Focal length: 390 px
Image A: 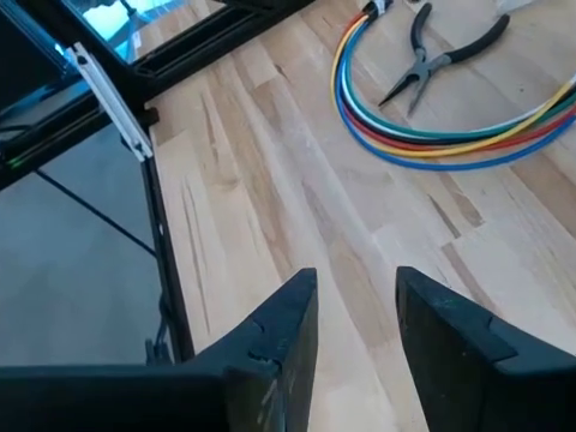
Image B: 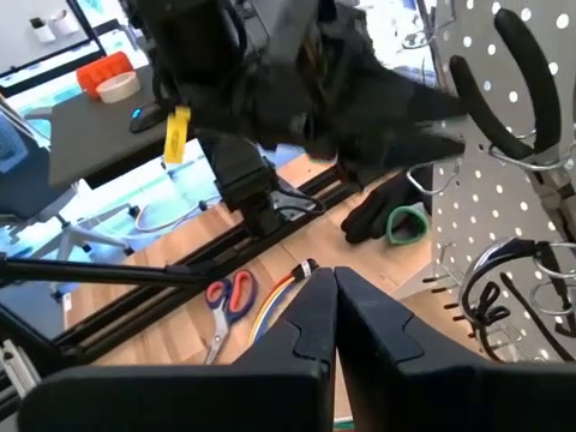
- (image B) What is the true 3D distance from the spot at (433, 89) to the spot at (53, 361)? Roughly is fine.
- 57 cm
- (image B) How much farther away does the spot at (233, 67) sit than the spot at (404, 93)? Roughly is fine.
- 5 cm
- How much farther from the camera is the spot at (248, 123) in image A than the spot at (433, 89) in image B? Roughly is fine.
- 24 cm
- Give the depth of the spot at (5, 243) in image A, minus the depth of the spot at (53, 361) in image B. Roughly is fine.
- 131 cm
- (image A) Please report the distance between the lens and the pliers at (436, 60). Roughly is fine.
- 39 cm
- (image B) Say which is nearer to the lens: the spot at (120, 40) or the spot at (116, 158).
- the spot at (116, 158)
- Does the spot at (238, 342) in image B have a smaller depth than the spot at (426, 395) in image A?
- no
